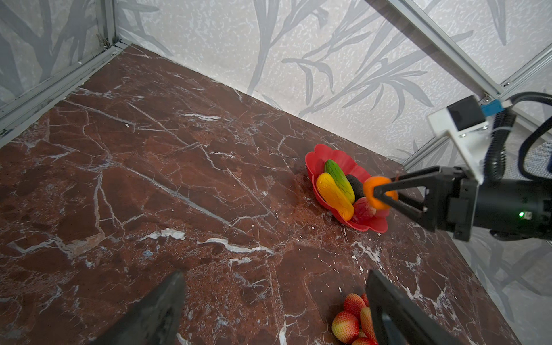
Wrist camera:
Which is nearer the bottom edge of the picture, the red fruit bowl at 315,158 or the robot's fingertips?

the robot's fingertips

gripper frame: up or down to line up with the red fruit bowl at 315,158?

down

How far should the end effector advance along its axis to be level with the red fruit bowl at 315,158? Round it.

16 in

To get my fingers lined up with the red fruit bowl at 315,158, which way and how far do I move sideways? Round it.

right 4 in

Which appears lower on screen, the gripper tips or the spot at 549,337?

the spot at 549,337

